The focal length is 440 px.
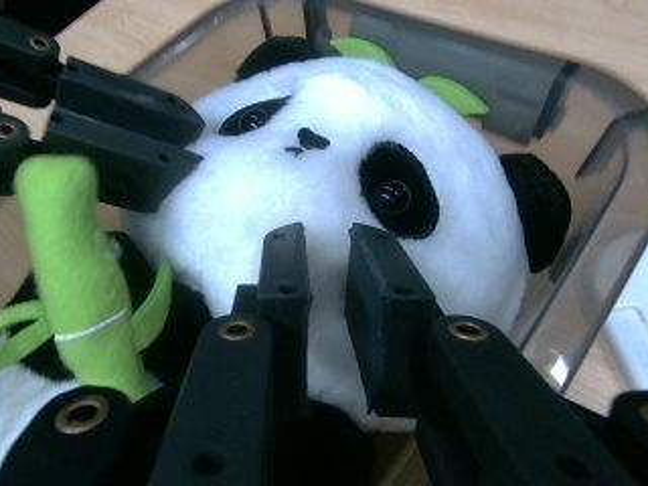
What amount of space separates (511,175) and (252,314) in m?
0.10

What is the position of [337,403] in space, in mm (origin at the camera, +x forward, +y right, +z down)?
(102, 3, 37)

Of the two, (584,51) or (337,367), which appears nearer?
(337,367)

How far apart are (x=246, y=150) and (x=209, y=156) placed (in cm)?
1.0

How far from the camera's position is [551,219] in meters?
0.13

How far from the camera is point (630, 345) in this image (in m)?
0.21

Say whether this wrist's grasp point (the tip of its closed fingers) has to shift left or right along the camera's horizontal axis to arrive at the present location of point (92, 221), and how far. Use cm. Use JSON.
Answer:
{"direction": "left", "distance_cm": 4.4}

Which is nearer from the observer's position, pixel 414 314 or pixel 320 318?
pixel 414 314

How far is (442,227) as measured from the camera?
107 millimetres

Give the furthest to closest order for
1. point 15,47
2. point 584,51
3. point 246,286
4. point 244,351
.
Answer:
point 584,51, point 15,47, point 246,286, point 244,351

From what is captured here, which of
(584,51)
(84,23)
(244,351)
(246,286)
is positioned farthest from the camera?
(84,23)

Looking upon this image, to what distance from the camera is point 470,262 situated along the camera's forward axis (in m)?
0.11

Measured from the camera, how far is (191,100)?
0.18 meters

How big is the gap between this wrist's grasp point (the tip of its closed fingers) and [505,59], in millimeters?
87

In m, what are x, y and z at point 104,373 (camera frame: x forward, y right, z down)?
(0.082, -0.043, 0.026)

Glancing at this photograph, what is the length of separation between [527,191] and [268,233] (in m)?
0.08

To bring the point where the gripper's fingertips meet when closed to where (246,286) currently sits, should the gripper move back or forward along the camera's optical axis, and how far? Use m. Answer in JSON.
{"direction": "back", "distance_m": 0.031}

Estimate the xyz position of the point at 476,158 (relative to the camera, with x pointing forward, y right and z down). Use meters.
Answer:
(0.116, 0.038, -0.021)

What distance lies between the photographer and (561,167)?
14.1 cm

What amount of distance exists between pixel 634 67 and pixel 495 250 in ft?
0.88

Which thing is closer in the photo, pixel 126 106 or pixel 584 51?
pixel 126 106

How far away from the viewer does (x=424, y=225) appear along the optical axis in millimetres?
105

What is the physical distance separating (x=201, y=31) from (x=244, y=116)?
6.9 cm

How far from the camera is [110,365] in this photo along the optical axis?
82 millimetres

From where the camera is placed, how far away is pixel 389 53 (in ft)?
0.53

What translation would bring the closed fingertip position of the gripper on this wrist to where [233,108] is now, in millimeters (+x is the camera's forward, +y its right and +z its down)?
(34, -29, -52)

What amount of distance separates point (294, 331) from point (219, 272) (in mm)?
30
